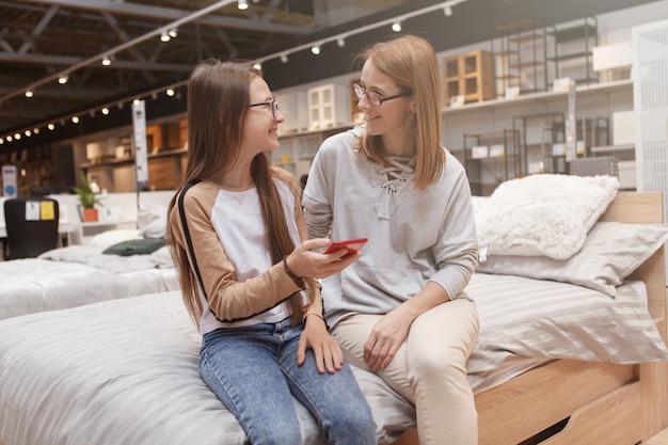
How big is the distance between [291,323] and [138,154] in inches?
200

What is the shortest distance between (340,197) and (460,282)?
39 cm

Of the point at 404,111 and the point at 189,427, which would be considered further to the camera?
the point at 404,111

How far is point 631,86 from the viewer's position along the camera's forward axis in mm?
5270

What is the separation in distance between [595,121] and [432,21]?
2401 mm

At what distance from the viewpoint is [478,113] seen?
661 cm

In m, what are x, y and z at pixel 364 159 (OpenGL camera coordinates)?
(0.08, 0.17, -1.73)

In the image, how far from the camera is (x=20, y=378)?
1703 millimetres

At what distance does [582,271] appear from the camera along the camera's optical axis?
2.22 meters

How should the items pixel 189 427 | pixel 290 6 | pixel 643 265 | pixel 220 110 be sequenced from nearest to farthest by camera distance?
pixel 189 427 → pixel 220 110 → pixel 643 265 → pixel 290 6

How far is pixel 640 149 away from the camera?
15.1 ft

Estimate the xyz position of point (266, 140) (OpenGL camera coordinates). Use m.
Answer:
(-0.16, 0.20, -1.52)

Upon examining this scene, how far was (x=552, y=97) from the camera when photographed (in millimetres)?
5828

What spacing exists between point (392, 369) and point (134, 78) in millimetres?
12622

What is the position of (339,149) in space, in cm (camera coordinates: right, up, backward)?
(2, 20, -174)

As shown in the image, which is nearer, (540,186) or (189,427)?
(189,427)

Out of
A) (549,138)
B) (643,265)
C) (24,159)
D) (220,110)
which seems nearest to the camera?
(220,110)

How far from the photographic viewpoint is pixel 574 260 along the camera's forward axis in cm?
229

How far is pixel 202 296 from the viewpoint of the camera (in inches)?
56.9

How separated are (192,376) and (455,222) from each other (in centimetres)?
78

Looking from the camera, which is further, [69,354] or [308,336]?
[69,354]

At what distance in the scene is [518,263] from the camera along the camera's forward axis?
246 centimetres

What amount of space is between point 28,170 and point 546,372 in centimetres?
1736
